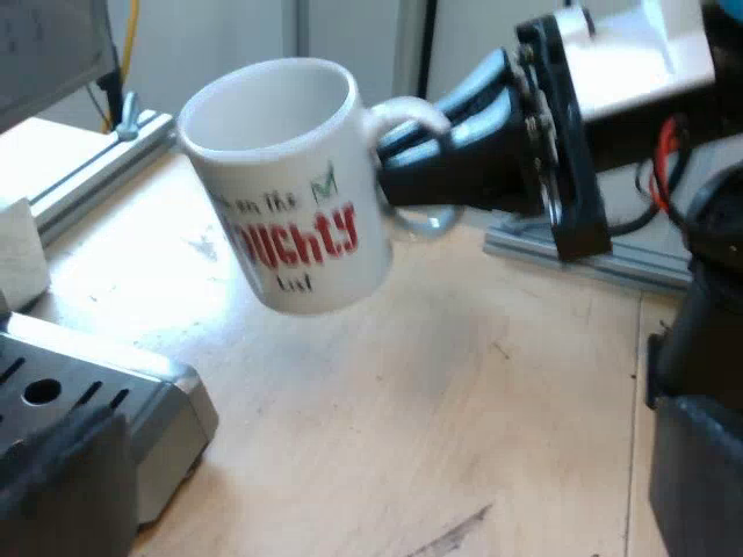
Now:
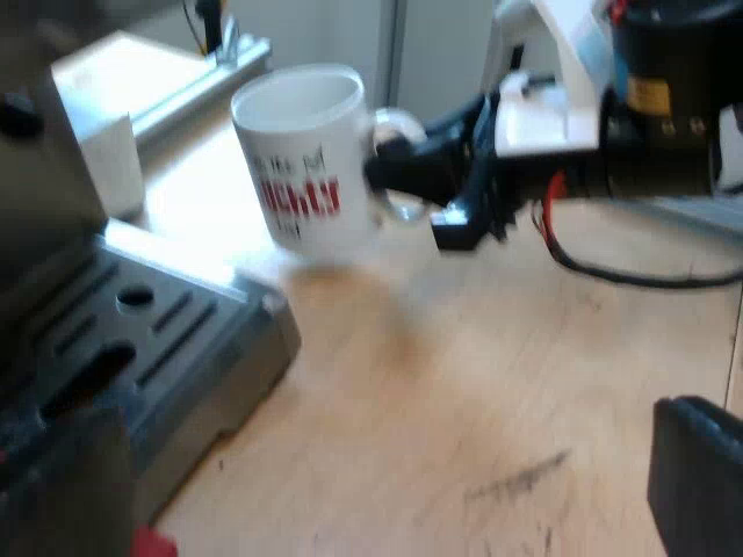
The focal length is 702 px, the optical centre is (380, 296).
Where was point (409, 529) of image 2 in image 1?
out of view
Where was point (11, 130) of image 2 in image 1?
out of view
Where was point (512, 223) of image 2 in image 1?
moved
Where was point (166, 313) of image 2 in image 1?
[74, 405]
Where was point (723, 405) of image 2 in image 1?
[629, 443]
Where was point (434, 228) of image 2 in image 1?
moved
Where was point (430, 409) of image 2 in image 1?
[353, 475]
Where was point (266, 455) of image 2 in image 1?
[189, 541]
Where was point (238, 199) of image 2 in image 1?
[147, 274]
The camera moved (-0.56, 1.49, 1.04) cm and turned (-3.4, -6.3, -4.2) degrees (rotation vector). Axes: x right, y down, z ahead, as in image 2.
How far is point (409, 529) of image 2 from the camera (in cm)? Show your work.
Same point in image 1: out of view, so can't triangulate
Depth by eye ≈ 35.4 cm
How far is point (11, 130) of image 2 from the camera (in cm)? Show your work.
Same point in image 1: out of view, so can't triangulate
Depth by eye ≈ 26.9 cm
